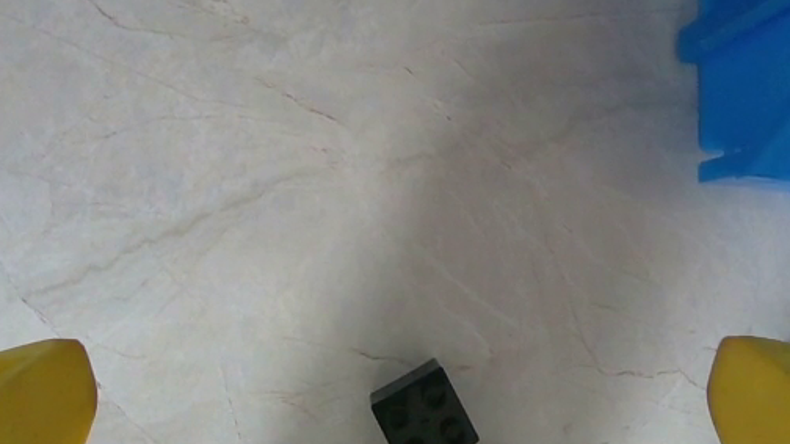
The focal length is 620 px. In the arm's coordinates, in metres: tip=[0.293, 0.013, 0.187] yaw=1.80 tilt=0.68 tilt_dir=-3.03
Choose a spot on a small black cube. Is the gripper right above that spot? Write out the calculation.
Small black cube: at (425, 418)
Spot straight below the gripper: (361, 312)
Offset right in the image ≈ 0.025 m
Offset up in the image ≈ -0.040 m
Image right, in the arm's axes = (cos(yaw), sin(yaw)) = (cos(1.80), sin(1.80)) = (-0.227, 0.974)
Image up, in the arm's axes = (-sin(yaw), cos(yaw)) = (-0.974, -0.227)
Move = offset right × image right + offset up × image up = 0.025 × (-0.227, 0.974) + (-0.040) × (-0.974, -0.227) = (0.033, 0.033) m
Target = tip + move = (0.293, 0.013) + (0.033, 0.033) = (0.326, 0.046) m
Distance to move = √(0.033² + 0.033²) = 0.047 m
Lined up (within 0.02 m)? 0.047 ≥ 0.02, so no
